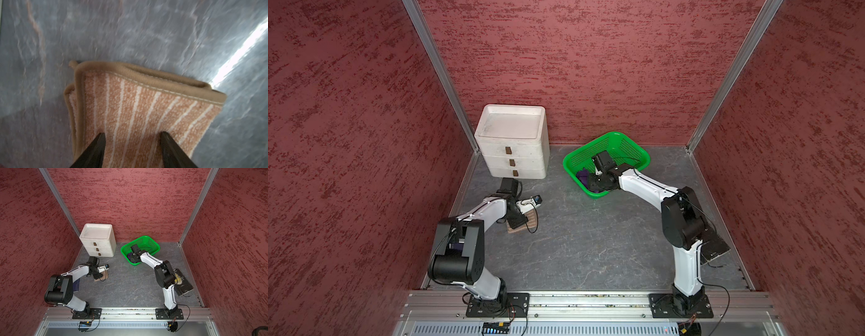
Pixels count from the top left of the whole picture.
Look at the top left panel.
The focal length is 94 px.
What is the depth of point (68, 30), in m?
0.102
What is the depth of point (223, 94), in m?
0.077
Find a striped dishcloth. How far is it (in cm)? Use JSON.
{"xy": [144, 116], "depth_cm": 9.1}
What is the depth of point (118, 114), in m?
0.096
